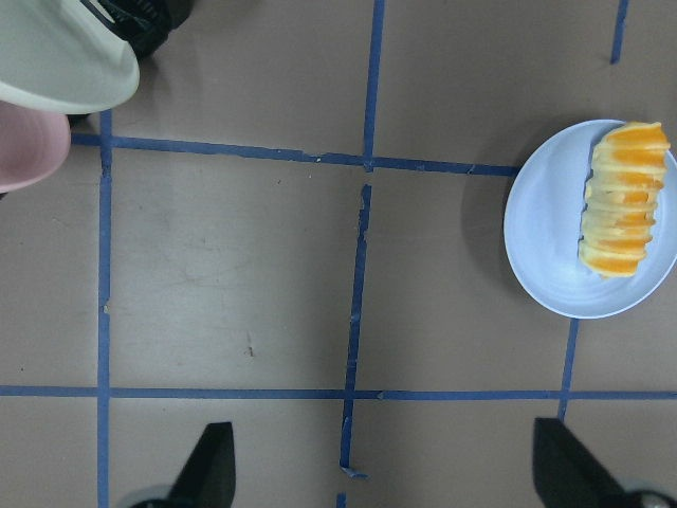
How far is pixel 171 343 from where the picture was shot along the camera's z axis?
0.478 meters

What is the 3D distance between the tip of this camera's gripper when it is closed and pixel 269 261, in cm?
33.2

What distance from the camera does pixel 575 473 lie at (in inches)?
4.66

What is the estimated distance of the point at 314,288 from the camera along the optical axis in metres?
0.488

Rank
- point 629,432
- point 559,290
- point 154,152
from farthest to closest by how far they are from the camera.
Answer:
point 629,432 → point 559,290 → point 154,152

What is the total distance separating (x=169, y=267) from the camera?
466mm

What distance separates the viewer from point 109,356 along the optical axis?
47.2 centimetres

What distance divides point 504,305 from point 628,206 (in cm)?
15.1

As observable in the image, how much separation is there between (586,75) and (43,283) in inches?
22.12

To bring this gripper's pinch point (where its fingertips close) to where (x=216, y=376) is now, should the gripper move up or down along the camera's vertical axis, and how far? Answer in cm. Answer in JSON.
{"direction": "down", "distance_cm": 6.2}

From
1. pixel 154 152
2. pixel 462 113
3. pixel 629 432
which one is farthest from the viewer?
pixel 629 432

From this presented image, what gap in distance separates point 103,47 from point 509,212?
39.5 cm

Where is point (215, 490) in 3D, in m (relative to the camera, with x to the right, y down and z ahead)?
(-0.032, 0.060, 0.125)

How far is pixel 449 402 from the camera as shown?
527 mm

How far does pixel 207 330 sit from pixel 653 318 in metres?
0.482

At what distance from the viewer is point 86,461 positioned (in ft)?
1.591

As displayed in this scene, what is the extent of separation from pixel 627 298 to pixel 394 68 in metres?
0.339

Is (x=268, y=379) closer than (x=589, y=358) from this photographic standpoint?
Yes

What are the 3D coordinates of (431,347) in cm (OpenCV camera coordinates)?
(9.4, 9.6, 51.5)

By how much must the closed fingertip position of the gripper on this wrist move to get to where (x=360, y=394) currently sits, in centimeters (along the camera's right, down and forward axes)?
(0.7, 8.7, 35.2)

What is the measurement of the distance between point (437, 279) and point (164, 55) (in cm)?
33.4

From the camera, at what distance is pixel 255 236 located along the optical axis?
47.3 cm

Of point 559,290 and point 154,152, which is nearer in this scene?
point 154,152

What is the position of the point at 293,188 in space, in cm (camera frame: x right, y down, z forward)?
(-4.6, -6.4, 47.0)

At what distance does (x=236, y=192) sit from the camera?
1.522 feet

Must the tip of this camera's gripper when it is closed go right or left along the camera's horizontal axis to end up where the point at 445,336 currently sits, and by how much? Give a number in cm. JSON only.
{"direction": "right", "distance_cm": 9.7}

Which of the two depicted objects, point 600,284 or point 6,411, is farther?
point 600,284
